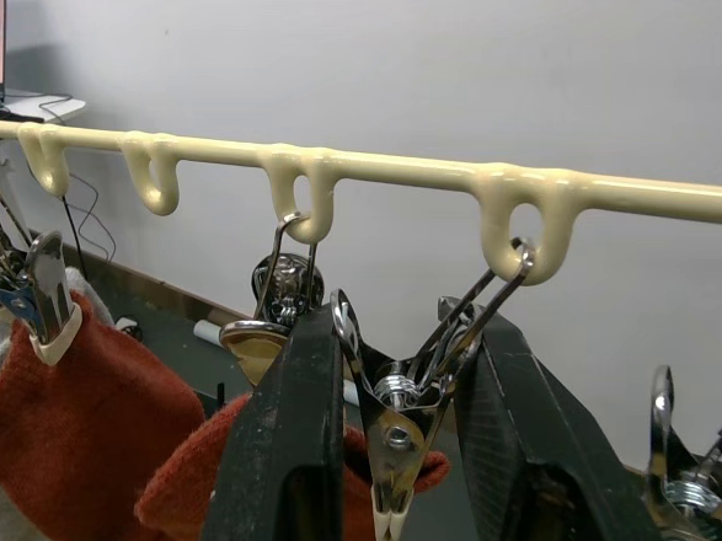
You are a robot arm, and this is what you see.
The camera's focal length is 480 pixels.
Compute the depth of the surface at (523, 262) in camera coordinates. (in millimeters) No need to be exact.
79
Compute the depth of the surface at (282, 189) in camera coordinates. (in millimeters) No need to be exact.
94
Compute the depth of the surface at (283, 323) in camera coordinates. (in millimeters) No need to be exact.
103
Compute the depth of the surface at (36, 165) in camera coordinates. (in millimeters) No need to be exact.
115
